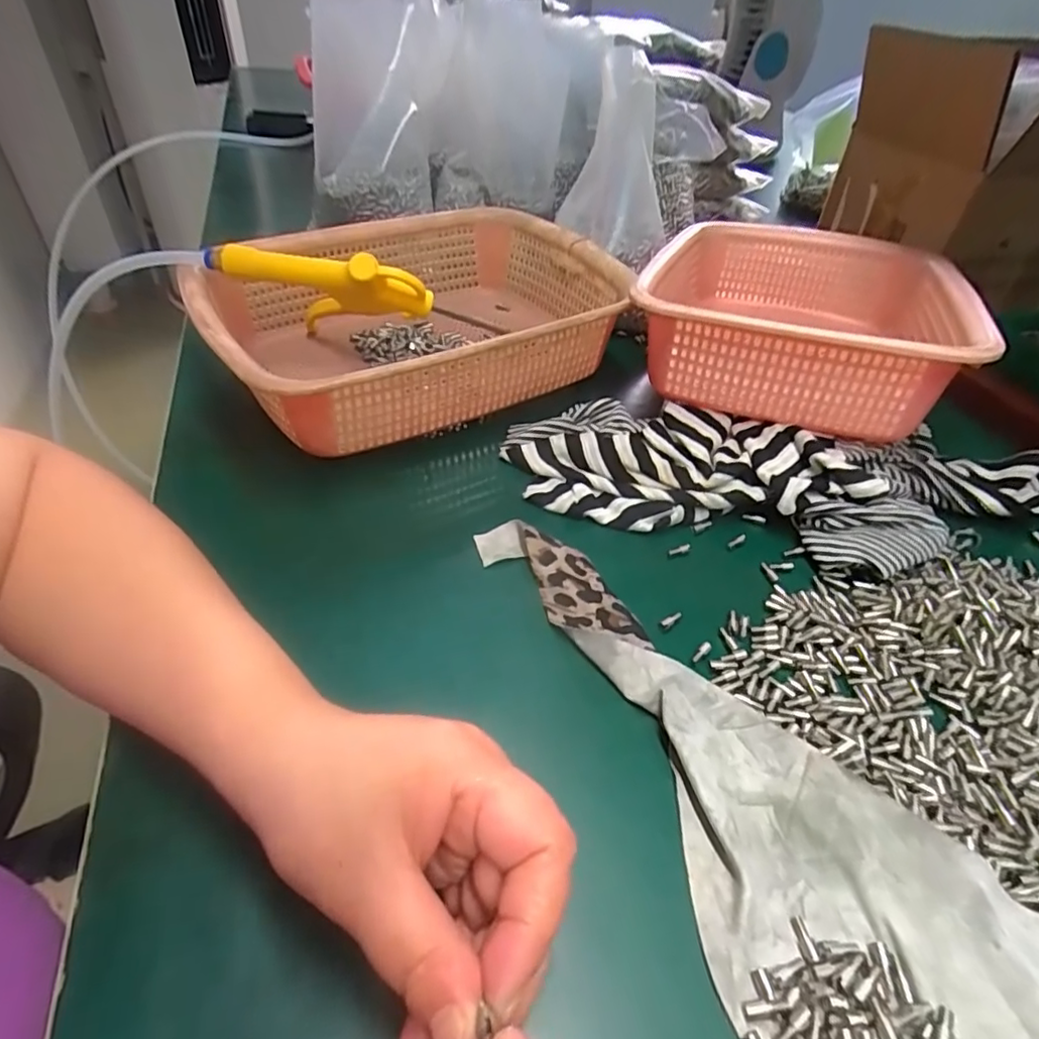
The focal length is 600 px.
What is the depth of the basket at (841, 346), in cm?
46.7
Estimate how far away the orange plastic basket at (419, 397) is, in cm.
45.6
